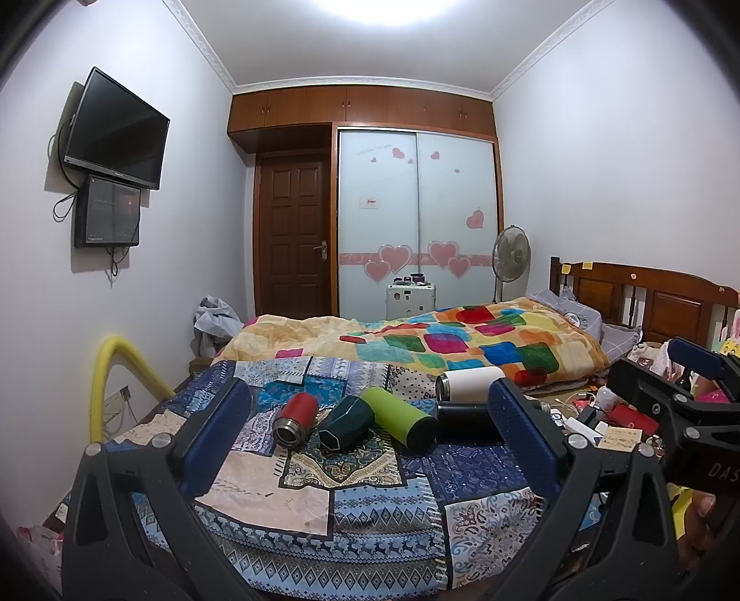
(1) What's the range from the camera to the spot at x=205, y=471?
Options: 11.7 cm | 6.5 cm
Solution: 6.5 cm
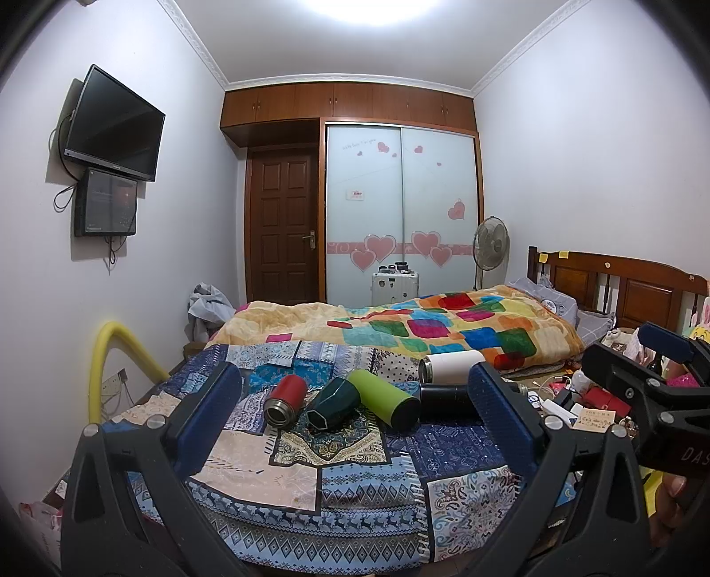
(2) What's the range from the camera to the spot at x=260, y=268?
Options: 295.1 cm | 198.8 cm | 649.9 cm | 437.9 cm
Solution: 295.1 cm
